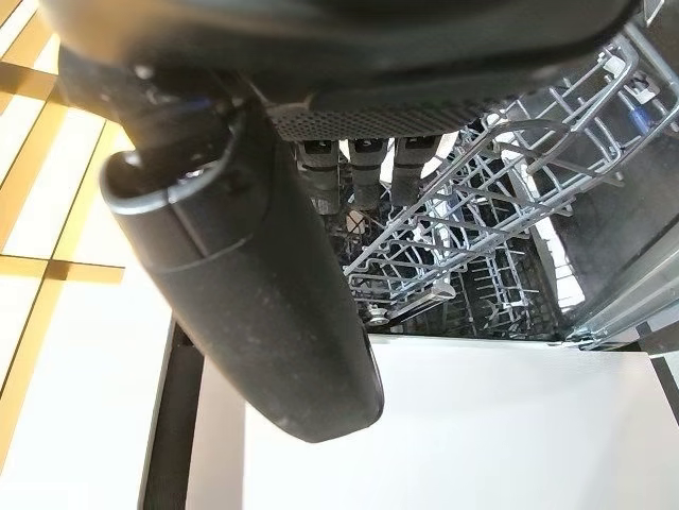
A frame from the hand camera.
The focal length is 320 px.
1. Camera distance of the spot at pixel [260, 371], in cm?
6.1 centimetres
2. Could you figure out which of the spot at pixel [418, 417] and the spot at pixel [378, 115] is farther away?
The spot at pixel [418, 417]
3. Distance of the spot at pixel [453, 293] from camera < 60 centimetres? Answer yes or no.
Yes
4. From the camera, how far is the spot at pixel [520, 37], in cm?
4.2 centimetres
